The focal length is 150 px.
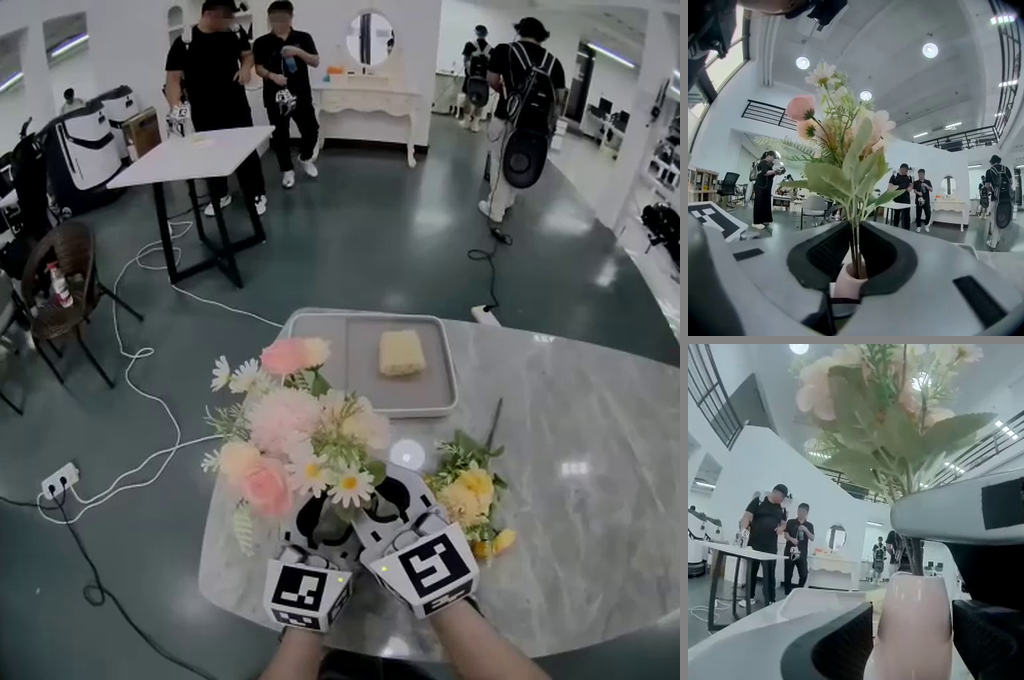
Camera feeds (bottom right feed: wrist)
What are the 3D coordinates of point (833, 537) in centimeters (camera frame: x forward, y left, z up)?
(341.6, 48.0, -52.9)

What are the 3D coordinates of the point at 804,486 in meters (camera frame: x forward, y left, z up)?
(3.565, 1.147, 0.549)

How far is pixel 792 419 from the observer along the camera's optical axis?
5.93 meters

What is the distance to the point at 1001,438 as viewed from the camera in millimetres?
1896

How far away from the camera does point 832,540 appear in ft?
11.12

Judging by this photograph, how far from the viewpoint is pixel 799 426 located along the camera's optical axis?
6.30 metres

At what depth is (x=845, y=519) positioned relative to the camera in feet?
11.74

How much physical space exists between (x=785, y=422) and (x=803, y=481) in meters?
3.85

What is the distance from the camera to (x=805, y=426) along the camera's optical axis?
6316mm

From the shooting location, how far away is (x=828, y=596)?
0.38 meters

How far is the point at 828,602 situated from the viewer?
36.9cm

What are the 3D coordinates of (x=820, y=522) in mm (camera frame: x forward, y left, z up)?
(3448, 757, -222)

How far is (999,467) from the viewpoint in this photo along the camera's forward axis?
1.71 meters
